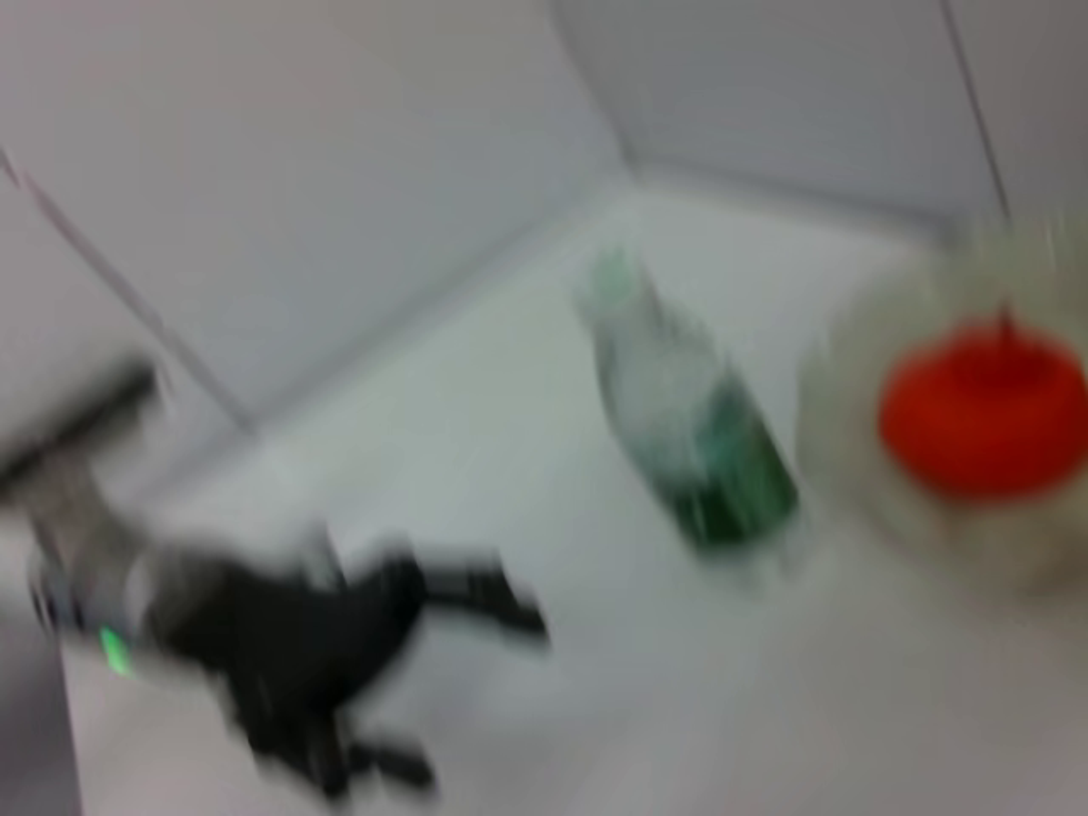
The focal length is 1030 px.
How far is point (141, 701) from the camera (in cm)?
57.8
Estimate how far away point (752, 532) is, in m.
0.439
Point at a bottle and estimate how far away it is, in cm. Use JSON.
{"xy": [682, 412], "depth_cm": 41.4}
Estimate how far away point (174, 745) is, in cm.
53.7
